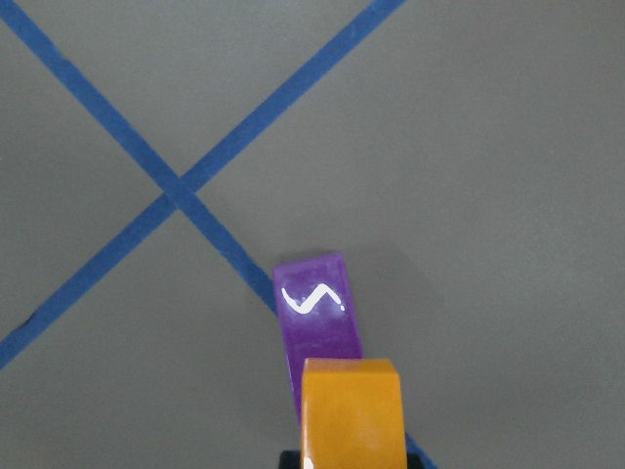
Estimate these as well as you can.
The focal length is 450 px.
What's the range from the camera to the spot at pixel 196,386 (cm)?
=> 21.2 cm from the camera.
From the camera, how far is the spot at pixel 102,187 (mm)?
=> I'd estimate 210 mm.
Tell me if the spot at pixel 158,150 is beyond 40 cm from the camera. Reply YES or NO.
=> NO
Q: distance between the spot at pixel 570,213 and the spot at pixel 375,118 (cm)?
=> About 10.1 cm.
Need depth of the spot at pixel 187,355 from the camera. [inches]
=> The camera is 8.4 in from the spot at pixel 187,355.
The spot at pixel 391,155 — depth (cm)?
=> Roughly 20.9 cm from the viewpoint.
